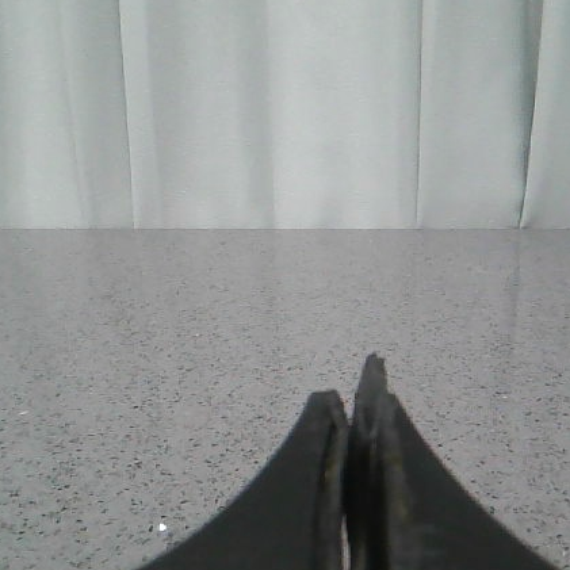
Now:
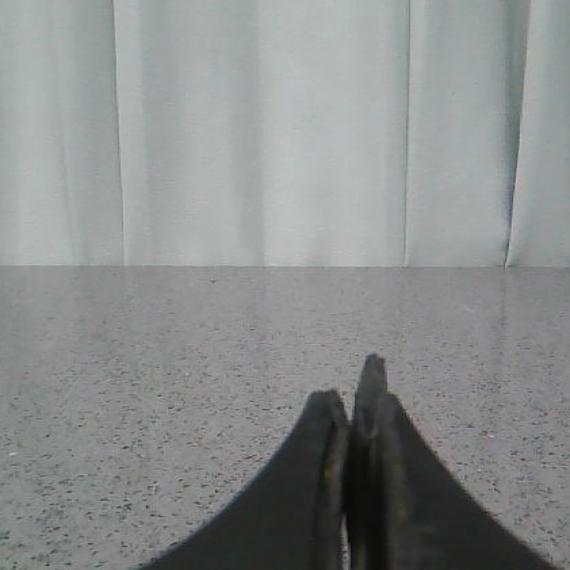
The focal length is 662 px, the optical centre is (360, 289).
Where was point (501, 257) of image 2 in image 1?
[515, 218]
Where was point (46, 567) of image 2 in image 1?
[57, 524]
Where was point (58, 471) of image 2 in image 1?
[68, 430]
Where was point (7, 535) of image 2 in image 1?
[17, 493]
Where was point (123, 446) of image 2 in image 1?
[133, 405]
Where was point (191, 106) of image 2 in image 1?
[198, 63]
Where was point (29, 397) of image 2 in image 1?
[39, 357]
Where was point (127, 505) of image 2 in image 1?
[138, 464]
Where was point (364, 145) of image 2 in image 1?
[376, 103]
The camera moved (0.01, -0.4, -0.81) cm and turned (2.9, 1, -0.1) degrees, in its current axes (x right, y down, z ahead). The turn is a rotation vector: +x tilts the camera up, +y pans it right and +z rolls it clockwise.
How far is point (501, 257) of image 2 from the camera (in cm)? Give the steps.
In image 1: (515, 218)
Lens distortion: small
Without the rotation = (515, 218) rotated by (-2.9, -1, 0.1) degrees = (502, 252)
Parallax in y = 252 - 257 = -5 px, too small to triangulate
Depth ≈ 75.8 cm
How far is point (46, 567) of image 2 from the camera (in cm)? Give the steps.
In image 1: (57, 524)
Lens distortion: small
Without the rotation = (57, 524) rotated by (-2.9, -1, 0.1) degrees = (36, 564)
Parallax in x = 36 - 46 = -10 px
Pixels from centre = 36 - 360 = -324 px
Depth = (focal length * move right - pixels from centre * move ahead) / parallax = (662 * 0.01 - (-324) * (-0.81)) / (-10) = (6.62 - 262.44) / (-10) = -255.82 / (-10) = 25.6 cm
